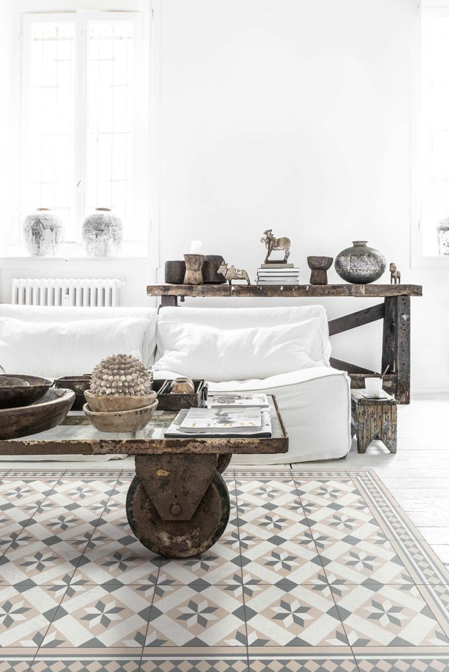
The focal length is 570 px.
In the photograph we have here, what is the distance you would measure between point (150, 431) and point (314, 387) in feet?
3.99

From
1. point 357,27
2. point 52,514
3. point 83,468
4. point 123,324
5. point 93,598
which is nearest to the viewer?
point 93,598

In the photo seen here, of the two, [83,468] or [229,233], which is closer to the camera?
[83,468]

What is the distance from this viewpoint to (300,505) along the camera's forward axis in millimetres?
2127

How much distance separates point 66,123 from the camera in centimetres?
445

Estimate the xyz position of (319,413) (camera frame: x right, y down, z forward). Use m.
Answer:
(0.44, 0.36, 2.62)

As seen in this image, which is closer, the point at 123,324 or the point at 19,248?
the point at 123,324

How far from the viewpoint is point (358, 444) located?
9.29ft

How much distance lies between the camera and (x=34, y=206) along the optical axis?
4.47 meters

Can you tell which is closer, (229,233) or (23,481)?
(23,481)

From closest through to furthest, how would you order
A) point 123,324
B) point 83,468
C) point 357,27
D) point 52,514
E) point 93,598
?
point 93,598 < point 52,514 < point 83,468 < point 123,324 < point 357,27

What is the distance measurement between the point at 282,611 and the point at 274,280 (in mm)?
2662

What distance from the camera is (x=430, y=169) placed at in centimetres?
436

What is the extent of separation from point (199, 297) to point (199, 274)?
0.54 meters

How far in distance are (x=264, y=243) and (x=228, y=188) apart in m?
0.52

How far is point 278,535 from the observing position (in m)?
1.87

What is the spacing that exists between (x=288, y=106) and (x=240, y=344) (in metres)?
2.21

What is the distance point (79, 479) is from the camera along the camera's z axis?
242 centimetres

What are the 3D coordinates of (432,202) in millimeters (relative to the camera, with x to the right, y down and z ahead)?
(1605, -1031, 4379)

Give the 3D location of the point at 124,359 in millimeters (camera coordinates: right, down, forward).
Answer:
(-291, 67, 1648)

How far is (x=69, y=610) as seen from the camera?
142 centimetres

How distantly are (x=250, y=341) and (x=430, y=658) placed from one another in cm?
195

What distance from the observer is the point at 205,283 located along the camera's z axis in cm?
387
